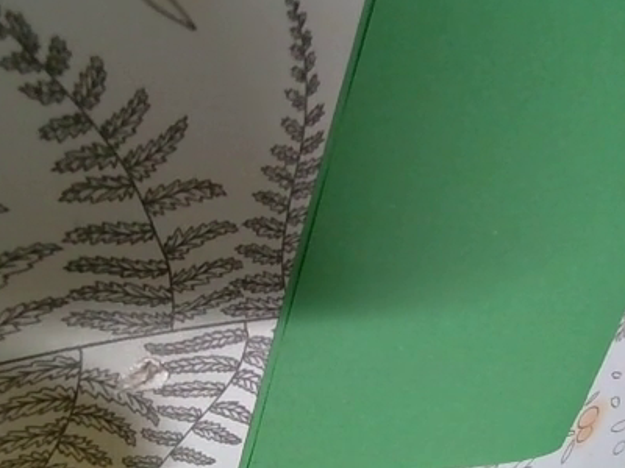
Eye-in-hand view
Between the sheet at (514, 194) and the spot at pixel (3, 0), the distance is 0.089m.
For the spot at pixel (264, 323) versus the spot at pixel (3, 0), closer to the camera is the spot at pixel (3, 0).
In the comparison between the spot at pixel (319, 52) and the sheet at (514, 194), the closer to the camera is the spot at pixel (319, 52).
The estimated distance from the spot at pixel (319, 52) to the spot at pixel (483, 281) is 0.060m.
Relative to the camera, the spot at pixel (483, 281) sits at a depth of 0.123m.
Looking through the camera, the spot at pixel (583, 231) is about 0.134m away.
